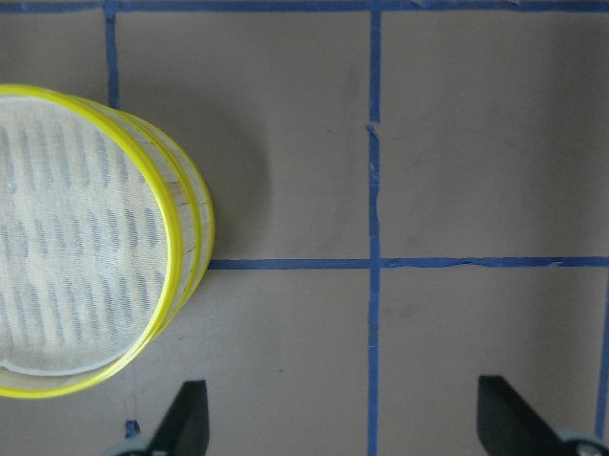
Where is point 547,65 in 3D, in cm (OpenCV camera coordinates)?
(22.6, -15.2, 40.7)

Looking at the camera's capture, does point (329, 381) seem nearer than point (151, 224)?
No

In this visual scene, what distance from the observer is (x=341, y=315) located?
44.0cm

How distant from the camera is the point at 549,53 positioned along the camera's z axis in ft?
1.328

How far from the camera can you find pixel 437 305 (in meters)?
0.438

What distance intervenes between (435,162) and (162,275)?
0.265 meters

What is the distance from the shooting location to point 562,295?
43.7 centimetres

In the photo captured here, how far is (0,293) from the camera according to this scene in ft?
1.125

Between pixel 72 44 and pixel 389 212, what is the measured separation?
33.1cm

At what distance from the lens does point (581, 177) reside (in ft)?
1.381

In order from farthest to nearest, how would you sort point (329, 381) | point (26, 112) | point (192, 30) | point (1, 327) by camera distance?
point (329, 381) > point (192, 30) > point (1, 327) > point (26, 112)

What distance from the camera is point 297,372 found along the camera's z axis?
44.8 centimetres

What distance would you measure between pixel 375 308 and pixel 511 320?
0.137 m

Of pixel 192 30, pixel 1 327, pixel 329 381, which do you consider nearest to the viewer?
pixel 1 327

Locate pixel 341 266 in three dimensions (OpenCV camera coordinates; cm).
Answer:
(3.6, 3.7, 43.3)

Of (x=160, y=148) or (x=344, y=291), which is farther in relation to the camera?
(x=344, y=291)

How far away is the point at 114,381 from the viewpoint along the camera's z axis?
1.475ft

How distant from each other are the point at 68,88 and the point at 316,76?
229 millimetres

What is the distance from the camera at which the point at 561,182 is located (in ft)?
1.383

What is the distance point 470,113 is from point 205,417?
369 millimetres

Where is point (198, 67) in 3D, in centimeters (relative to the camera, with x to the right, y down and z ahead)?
(-9.7, -14.8, 40.6)

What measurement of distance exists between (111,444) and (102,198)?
279 millimetres

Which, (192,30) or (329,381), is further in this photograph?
(329,381)
